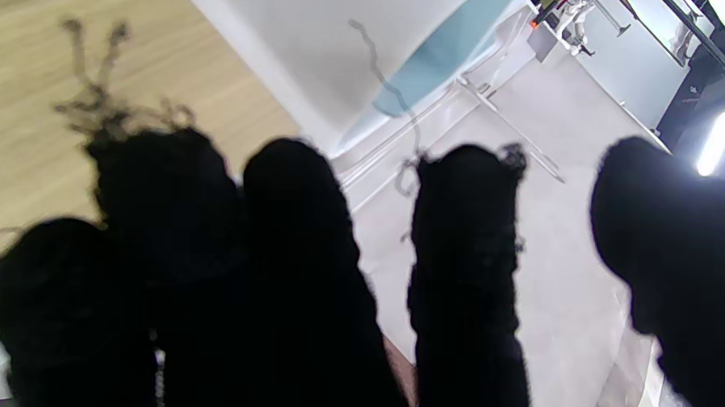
<question>In the actual world, the spot at <581, 299> is how far from the spot at <632, 53>? (Unit: centimeters)</question>
<answer>373.0</answer>
<question>What is the depth value of the spot at <614, 389>? (Unit: centimeters)</question>
<answer>71.9</answer>
<question>How distant is the spot at <570, 315> from the spot at <614, 389>? (Unit: centimeters)</question>
<answer>12.9</answer>
<question>depth from camera for the spot at <570, 315>
(Unit: centimeters)</question>
<answer>75.3</answer>
<question>How far does the spot at <643, 60> sit from the spot at <386, 216>? (Unit: centimeters)</question>
<answer>394.8</answer>
<question>Relative to the camera, is the spot at <385, 266> farther off than the spot at <632, 53>?</question>
<answer>no</answer>
<question>is the spot at <581, 299> further away than 50cm from cam</question>
<answer>yes</answer>
<question>How far back from the lens is the spot at <386, 216>? (Unit: centimeters)</question>
<answer>71.0</answer>
